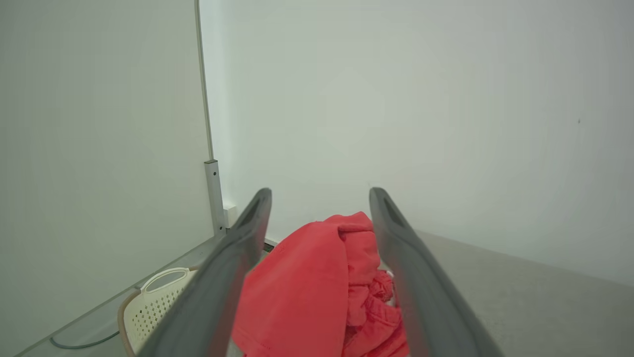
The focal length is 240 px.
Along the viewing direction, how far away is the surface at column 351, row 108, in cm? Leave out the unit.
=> 65.0
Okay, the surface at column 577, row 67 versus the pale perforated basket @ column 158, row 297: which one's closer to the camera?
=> surface at column 577, row 67
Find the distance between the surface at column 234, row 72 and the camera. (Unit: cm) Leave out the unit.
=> 80.7
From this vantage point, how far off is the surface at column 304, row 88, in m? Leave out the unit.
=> 0.699
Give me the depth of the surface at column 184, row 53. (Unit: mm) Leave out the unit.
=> 707
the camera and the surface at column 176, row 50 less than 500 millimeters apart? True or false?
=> false
